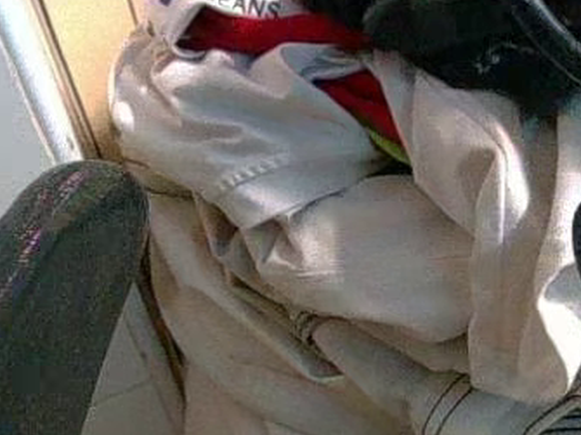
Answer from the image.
Query: What's the z-distance of the spot at pixel [541, 120] from the camera? I need it in cm.
Result: 22.1
Query: which is deeper the spot at pixel [75, 236] or the spot at pixel [519, 84]
Result: spot at pixel [519, 84]
Query: What's the straight distance from the spot at pixel [75, 236] over to the spot at pixel [519, 84]? I need it in cm.
Result: 17.6
Query: the spot at pixel [566, 59] vs the spot at pixel [524, 207], which is further away
Result: spot at pixel [524, 207]
Query: Tell me the distance from the camera to the spot at pixel [172, 104]. I need it in cm.
Result: 28.3
Query: Please give distance of the spot at pixel [541, 120] from the spot at pixel [566, 59]. I need it in cm.
Result: 9.3
Query: Quick one: depth of the spot at pixel [0, 363]? I need it in cm.
Result: 6.4
